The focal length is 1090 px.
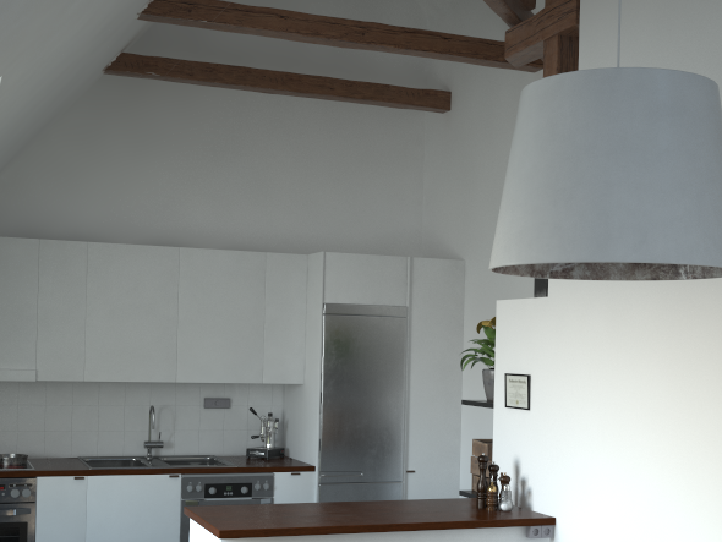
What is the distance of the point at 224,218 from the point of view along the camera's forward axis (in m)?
7.88

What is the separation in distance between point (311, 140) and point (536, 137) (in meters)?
5.33

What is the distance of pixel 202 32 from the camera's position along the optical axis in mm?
7904

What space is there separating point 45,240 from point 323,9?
2776 mm

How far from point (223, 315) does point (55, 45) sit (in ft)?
11.2

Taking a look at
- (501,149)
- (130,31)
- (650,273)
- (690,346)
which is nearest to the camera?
(650,273)

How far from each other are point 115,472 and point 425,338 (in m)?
2.30

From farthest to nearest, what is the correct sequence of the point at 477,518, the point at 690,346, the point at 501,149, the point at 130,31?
the point at 501,149 → the point at 130,31 → the point at 477,518 → the point at 690,346

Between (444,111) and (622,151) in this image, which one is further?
(444,111)

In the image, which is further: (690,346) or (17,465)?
(17,465)

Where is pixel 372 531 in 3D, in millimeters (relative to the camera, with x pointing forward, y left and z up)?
(4877, -53, -1187)

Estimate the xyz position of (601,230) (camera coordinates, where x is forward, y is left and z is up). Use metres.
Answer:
(2.74, -0.61, 0.10)

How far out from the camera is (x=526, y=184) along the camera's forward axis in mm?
2913

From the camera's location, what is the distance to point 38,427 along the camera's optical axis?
7317 mm

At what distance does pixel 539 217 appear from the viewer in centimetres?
285

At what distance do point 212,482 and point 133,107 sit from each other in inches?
106

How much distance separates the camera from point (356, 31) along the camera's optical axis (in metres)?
6.41

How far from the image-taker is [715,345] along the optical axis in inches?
167

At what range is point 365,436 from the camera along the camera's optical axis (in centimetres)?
734

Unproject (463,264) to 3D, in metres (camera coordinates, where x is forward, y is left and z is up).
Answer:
(7.72, -0.73, 0.04)

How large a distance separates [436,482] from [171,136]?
308 centimetres

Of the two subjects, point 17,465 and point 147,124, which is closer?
point 17,465

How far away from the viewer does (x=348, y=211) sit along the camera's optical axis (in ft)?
27.0
